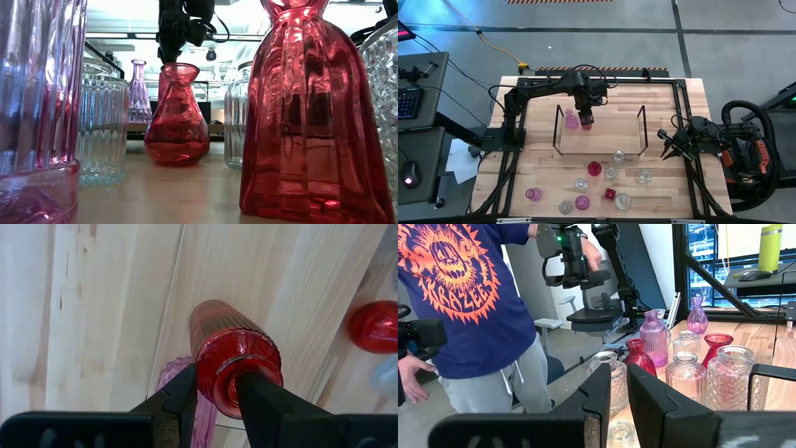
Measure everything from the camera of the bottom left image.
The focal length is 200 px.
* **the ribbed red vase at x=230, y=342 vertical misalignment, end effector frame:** Up: 1.8 centimetres.
